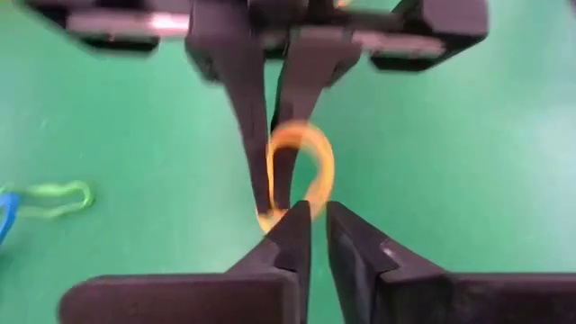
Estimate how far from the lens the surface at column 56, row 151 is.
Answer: Roughly 264 millimeters.
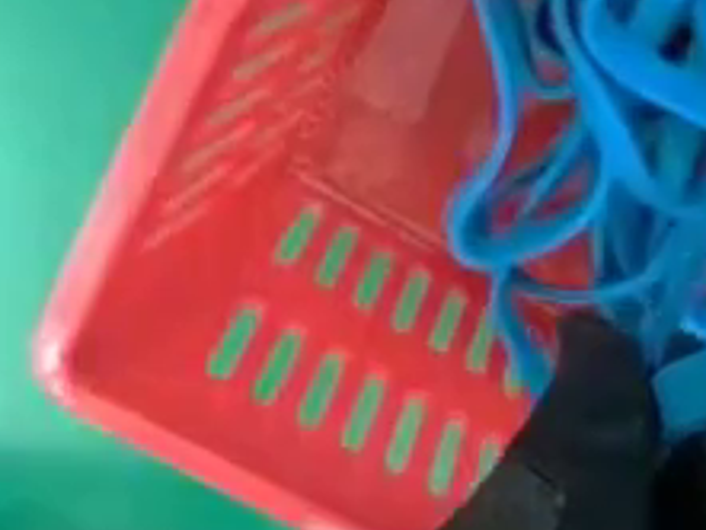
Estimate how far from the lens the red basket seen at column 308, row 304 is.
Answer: Roughly 169 millimeters.
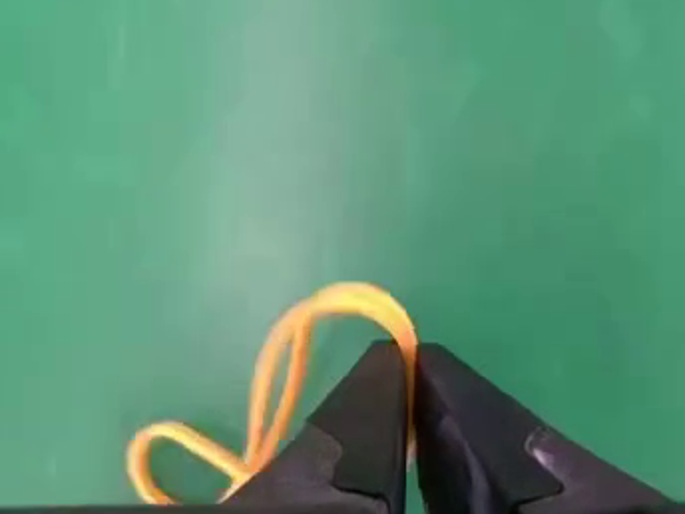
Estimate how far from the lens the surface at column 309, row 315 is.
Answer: Roughly 142 millimeters.
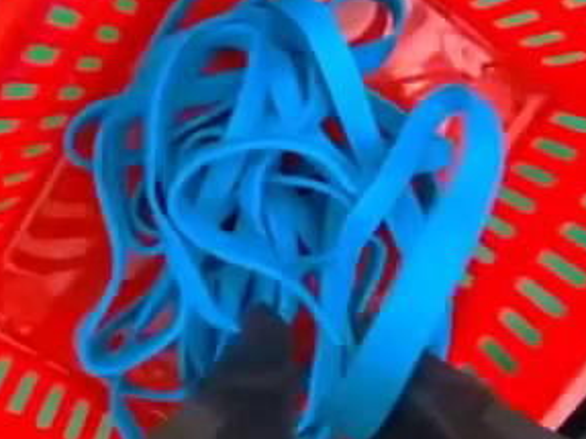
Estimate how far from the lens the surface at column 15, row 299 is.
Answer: Roughly 155 millimeters.
